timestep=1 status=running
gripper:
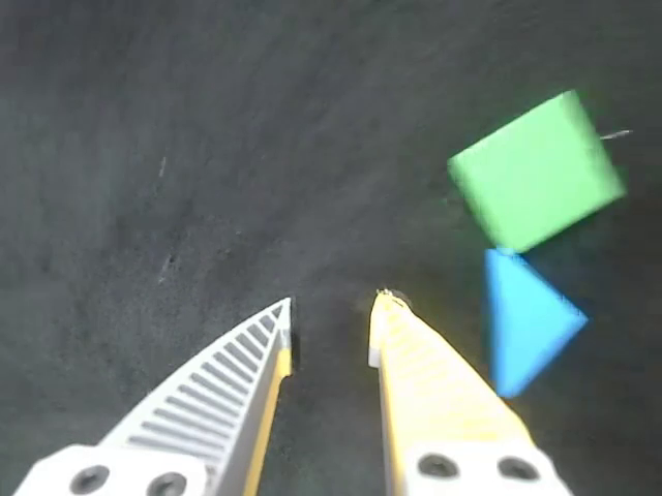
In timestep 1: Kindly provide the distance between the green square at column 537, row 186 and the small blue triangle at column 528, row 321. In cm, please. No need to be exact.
About 4 cm.
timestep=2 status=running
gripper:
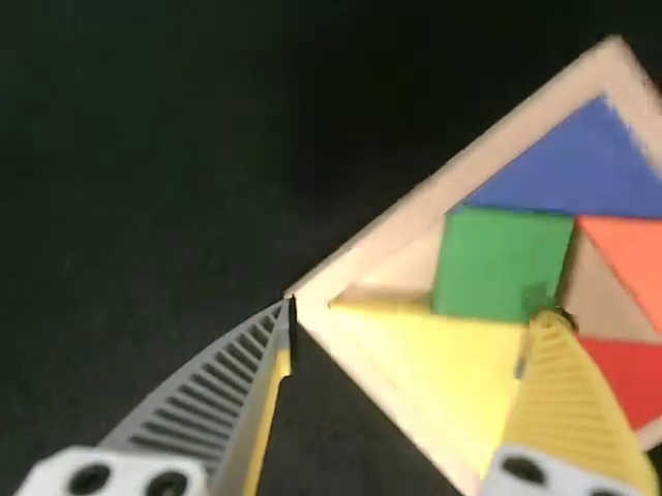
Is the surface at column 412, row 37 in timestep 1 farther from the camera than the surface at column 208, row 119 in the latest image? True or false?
True.
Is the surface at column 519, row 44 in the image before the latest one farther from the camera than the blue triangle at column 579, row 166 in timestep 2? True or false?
True.
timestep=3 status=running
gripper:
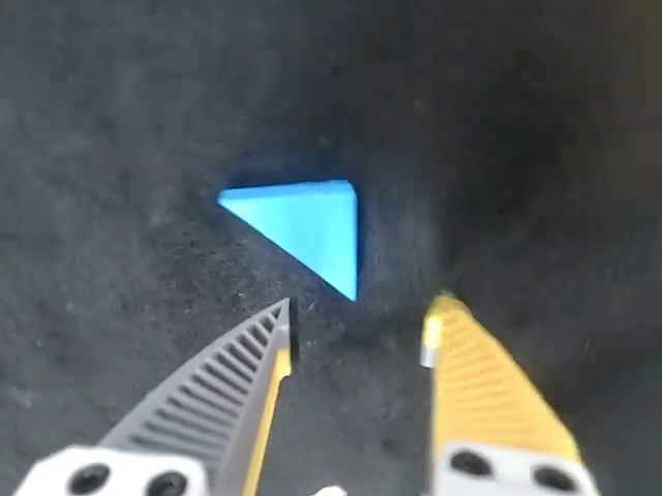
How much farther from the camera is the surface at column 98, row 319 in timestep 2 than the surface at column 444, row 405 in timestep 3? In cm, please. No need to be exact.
7 cm.
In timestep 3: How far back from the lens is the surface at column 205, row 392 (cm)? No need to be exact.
About 9 cm.
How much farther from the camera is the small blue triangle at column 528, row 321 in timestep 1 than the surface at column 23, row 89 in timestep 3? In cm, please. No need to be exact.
4 cm.
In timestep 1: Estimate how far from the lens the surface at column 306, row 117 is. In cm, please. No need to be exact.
About 16 cm.
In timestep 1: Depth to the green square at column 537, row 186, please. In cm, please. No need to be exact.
About 14 cm.
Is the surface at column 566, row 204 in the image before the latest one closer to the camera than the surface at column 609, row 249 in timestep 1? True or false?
True.
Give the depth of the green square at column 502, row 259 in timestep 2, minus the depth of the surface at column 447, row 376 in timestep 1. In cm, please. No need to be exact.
4 cm.
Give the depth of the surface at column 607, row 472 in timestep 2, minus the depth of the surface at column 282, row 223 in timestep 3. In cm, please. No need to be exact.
-5 cm.
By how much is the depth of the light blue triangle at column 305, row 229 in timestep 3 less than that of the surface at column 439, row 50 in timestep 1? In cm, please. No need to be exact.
3 cm.
